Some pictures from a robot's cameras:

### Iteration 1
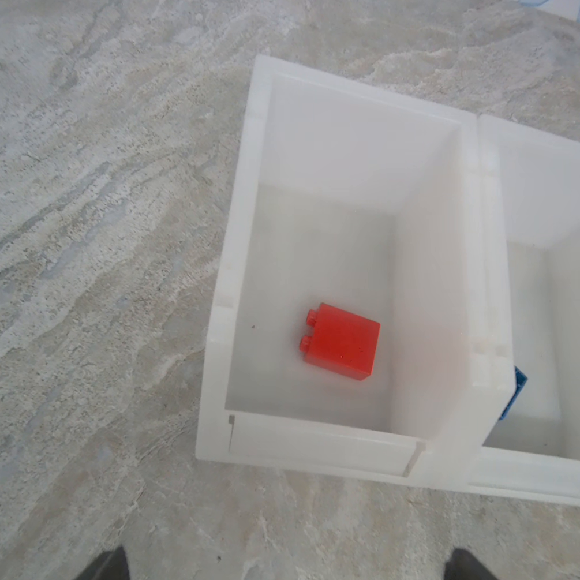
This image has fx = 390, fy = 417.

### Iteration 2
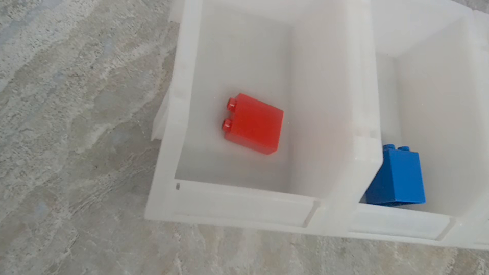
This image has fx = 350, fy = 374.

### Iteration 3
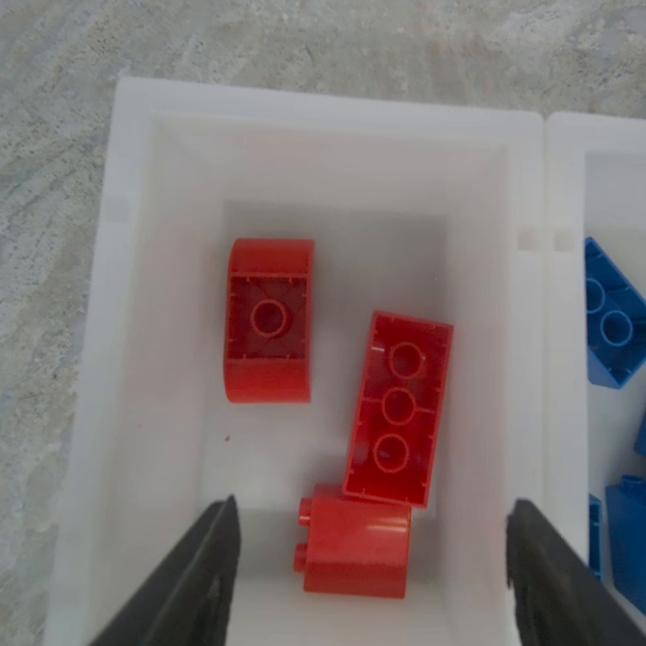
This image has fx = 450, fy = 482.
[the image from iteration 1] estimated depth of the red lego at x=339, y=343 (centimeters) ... 22.6
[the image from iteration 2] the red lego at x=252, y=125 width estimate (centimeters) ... 4.2
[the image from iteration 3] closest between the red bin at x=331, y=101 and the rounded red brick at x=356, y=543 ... red bin
